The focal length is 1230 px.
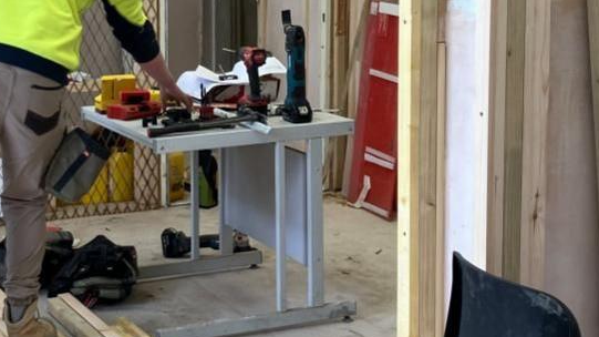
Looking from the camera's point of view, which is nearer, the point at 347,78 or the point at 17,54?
the point at 17,54

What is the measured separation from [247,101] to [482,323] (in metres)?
2.32

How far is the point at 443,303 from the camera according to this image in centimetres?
272

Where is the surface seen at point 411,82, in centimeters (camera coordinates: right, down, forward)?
(24, -18, 261)

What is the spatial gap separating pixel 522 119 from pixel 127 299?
2524 millimetres

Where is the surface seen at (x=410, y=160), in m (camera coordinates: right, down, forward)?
(0.24, -0.02, 2.64)

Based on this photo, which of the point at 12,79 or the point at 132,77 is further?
the point at 132,77

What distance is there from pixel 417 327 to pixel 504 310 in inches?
20.4

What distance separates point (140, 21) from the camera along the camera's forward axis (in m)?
3.92

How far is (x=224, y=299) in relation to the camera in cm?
480

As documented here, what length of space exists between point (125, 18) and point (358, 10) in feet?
8.37

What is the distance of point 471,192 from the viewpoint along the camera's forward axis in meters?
2.59

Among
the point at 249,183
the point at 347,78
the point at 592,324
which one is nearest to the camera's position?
the point at 592,324

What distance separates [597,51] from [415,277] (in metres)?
0.61

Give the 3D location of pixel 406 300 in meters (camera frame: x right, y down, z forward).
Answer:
(0.23, 0.29, 2.69)

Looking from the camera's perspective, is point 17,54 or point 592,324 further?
point 17,54

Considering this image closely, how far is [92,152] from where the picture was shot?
3865 mm

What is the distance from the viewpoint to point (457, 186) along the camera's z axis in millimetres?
2630

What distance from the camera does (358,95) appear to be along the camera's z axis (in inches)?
247

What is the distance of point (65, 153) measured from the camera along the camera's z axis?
3.84 m

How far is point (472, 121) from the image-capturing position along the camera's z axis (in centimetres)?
256

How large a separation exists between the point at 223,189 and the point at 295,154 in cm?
66

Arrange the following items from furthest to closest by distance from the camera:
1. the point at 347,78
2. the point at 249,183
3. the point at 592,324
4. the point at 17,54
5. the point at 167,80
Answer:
the point at 347,78, the point at 249,183, the point at 167,80, the point at 17,54, the point at 592,324
